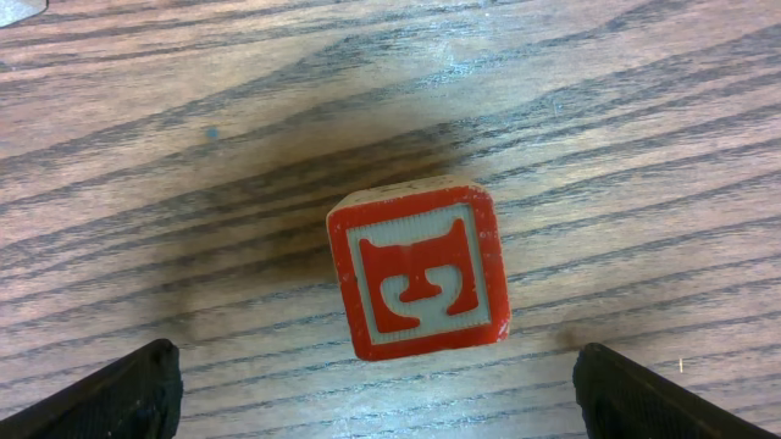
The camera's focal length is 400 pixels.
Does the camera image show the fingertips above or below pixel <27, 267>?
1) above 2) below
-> 2
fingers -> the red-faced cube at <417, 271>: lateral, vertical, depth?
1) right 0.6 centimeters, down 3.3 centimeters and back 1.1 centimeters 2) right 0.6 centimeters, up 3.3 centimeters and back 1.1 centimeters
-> 2
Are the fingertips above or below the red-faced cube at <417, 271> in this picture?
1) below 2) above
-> 1
